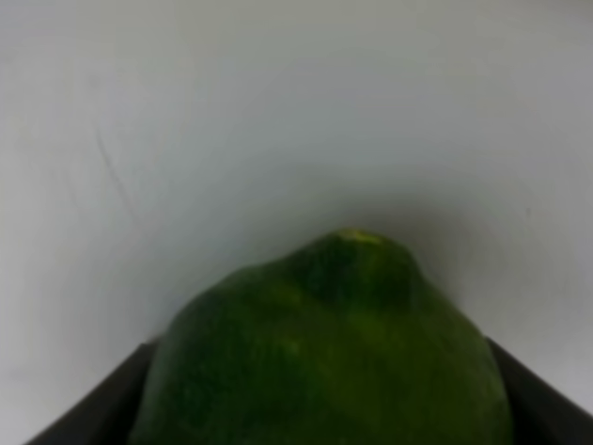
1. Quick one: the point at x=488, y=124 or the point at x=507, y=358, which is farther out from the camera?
the point at x=488, y=124
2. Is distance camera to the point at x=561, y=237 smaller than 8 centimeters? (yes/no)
no
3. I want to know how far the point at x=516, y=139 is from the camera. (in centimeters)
13.8 centimeters
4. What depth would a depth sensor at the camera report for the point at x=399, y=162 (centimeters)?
13.4 centimeters
